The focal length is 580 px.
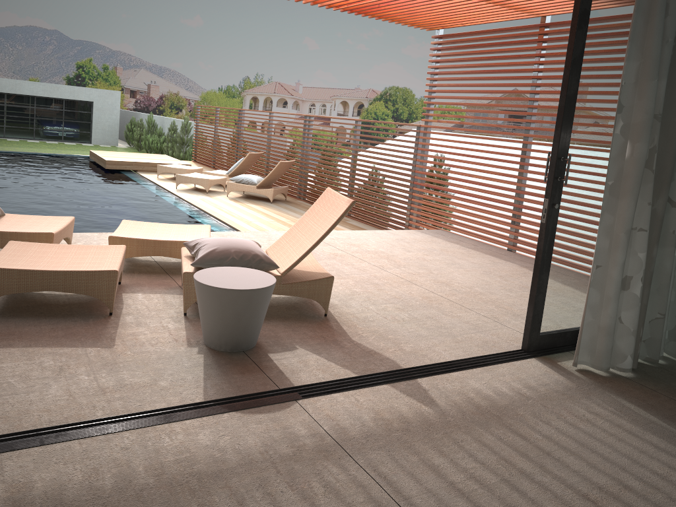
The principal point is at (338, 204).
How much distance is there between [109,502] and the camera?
1.94 meters

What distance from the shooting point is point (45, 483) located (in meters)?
2.00

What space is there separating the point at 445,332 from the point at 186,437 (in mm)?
2123

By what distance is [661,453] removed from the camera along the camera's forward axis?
2.62 meters

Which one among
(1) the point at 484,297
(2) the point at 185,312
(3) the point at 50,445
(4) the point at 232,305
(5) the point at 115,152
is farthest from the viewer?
(5) the point at 115,152

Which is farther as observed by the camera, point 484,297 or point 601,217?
point 484,297

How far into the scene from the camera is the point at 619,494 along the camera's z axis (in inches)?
89.7

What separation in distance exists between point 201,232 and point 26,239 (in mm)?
1354

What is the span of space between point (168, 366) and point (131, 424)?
63 centimetres

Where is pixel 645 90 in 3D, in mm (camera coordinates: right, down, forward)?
(1721, -641, 3267)

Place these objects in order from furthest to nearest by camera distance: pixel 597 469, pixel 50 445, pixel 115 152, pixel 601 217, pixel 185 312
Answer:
pixel 115 152 > pixel 185 312 > pixel 601 217 > pixel 597 469 > pixel 50 445

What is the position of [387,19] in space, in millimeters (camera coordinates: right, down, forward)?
(666, -2505, 7897)

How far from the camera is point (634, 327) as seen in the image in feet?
11.4

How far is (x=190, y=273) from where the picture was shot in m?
3.75

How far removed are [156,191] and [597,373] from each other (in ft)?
30.5

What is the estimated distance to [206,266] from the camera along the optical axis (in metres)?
3.80

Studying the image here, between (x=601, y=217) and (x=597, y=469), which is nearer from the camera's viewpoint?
(x=597, y=469)

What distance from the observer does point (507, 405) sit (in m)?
2.95

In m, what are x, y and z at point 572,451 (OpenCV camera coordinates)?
(1.03, 1.09, 2.56)

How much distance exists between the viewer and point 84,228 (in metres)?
7.38

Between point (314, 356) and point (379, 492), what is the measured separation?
126 cm

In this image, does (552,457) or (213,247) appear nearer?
(552,457)

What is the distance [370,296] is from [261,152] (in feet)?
28.5
